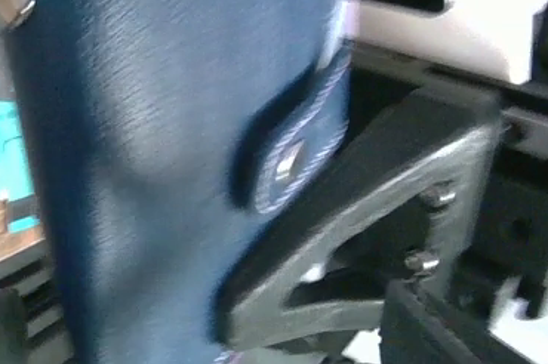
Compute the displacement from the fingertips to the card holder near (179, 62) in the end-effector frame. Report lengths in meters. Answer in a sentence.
Move 0.004 meters to the left, 0.041 meters up and 0.011 meters forward.
